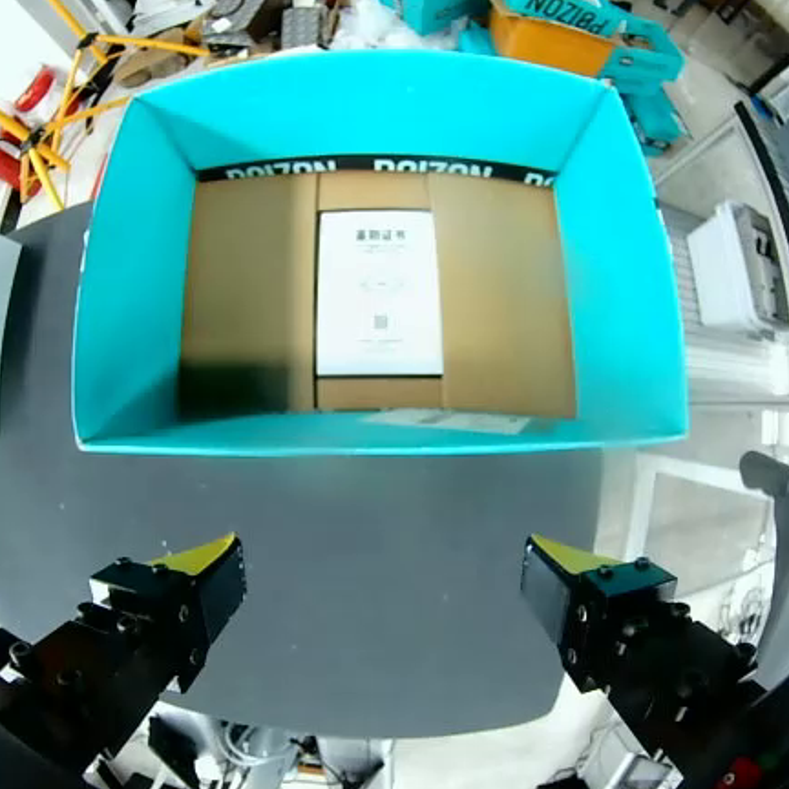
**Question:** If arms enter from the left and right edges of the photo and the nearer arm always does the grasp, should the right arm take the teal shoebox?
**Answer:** no

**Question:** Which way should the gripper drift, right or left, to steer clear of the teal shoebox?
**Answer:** right

